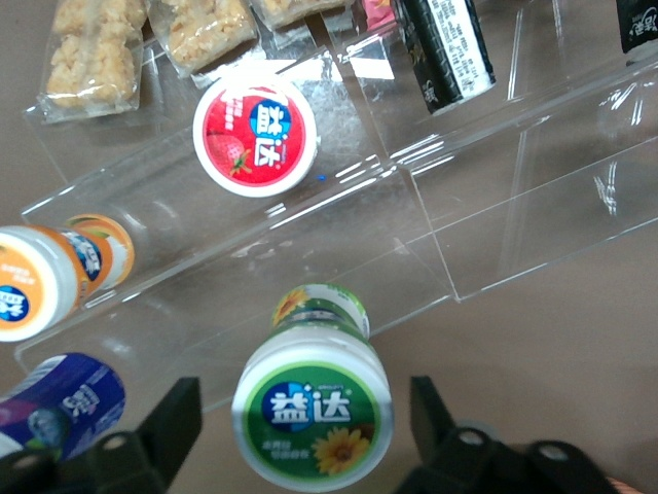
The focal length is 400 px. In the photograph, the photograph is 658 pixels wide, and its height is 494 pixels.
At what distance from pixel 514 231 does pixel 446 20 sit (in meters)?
0.210

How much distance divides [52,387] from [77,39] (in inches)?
9.68

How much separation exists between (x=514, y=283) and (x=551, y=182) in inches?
3.71

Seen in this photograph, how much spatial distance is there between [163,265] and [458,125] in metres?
0.280

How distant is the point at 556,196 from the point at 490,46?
0.135 metres

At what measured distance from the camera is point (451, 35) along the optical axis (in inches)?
7.49

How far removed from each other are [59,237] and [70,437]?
0.097 m

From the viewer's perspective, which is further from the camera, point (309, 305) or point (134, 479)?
point (309, 305)

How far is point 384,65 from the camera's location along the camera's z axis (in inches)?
12.61

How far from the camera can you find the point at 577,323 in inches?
14.50

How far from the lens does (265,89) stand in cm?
17.1

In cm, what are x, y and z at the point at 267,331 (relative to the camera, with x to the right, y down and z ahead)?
(-3.6, 4.7, 22.0)

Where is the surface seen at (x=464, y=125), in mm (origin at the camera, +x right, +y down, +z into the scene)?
(110, -103, 332)

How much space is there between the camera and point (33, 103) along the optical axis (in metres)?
0.334

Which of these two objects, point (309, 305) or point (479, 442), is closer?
point (479, 442)

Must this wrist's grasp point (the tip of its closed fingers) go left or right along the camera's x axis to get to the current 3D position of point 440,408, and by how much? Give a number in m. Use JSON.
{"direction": "right", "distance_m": 0.041}

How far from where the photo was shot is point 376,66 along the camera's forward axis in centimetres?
32.0

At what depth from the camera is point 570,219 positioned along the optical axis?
33.7 cm

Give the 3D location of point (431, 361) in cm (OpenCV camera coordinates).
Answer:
(9.3, 10.8, 37.6)

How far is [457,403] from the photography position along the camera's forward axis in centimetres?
38.3

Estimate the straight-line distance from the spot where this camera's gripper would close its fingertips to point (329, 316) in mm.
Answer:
27

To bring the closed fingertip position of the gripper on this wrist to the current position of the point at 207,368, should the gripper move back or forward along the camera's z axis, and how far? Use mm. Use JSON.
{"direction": "forward", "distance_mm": 68}

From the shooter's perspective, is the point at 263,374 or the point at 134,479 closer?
the point at 134,479

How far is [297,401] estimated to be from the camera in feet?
0.421

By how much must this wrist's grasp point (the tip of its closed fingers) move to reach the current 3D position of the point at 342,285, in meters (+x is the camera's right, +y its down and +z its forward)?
(0.015, -0.033, 0.058)

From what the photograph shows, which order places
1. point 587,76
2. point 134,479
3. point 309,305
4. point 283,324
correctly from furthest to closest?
point 587,76
point 309,305
point 283,324
point 134,479

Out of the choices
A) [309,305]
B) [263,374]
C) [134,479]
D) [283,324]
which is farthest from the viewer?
[309,305]
